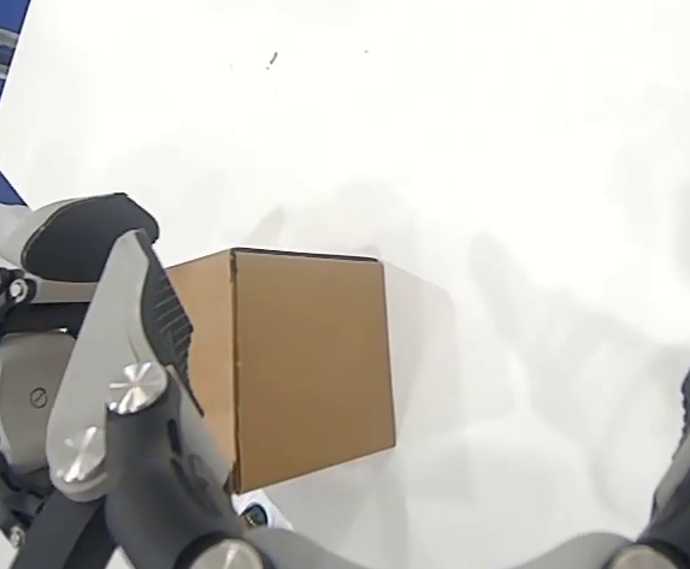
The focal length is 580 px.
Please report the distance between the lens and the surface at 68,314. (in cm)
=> 27.2 centimeters
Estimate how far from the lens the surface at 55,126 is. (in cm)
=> 55.5 centimeters
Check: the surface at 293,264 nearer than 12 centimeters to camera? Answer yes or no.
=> no
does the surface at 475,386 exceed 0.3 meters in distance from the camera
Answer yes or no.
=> no
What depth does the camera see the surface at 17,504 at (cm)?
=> 26.3 centimeters
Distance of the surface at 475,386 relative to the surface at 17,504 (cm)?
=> 19.5 centimeters
